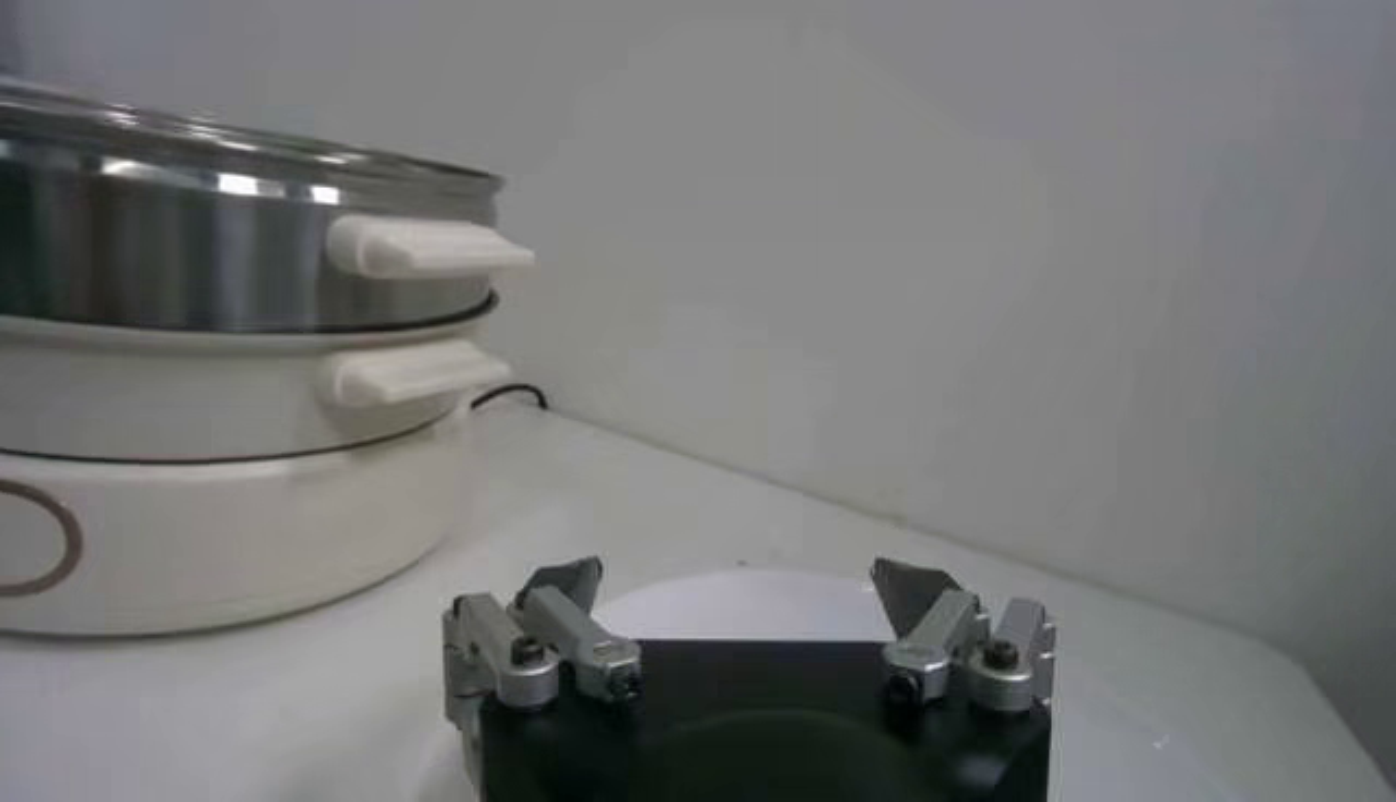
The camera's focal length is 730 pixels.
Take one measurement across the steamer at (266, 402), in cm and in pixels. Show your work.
True span: about 21.6 cm
Opposite edges: (266, 134), (266, 617)
Apparent span = 617 - 134 = 483 px
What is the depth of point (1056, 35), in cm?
48.9
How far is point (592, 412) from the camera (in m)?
0.70
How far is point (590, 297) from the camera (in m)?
0.68
